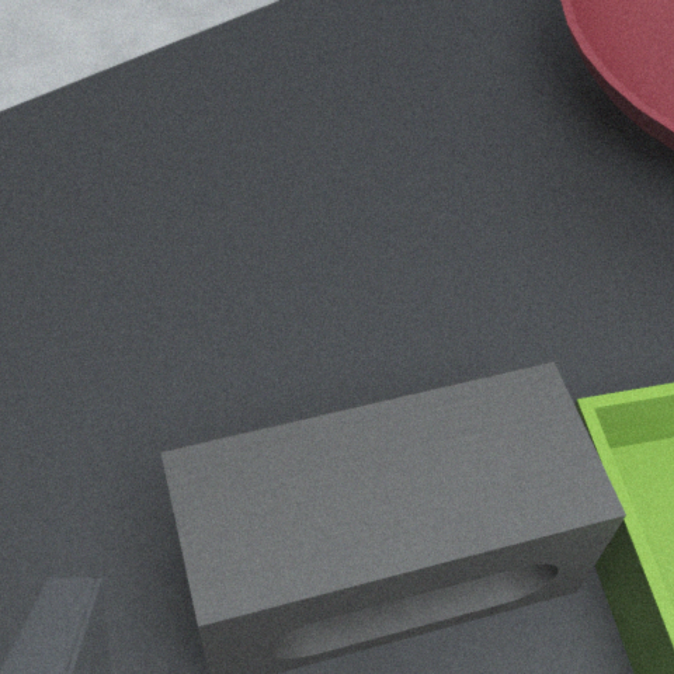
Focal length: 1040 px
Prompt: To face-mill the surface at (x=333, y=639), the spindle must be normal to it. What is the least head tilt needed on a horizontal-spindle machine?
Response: 90°

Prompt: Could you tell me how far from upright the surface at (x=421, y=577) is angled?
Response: 0°

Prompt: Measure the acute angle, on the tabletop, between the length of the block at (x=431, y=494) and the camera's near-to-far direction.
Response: 71°

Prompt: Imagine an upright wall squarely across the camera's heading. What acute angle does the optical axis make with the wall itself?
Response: 34°

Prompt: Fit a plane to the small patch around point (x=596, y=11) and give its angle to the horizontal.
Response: 42°

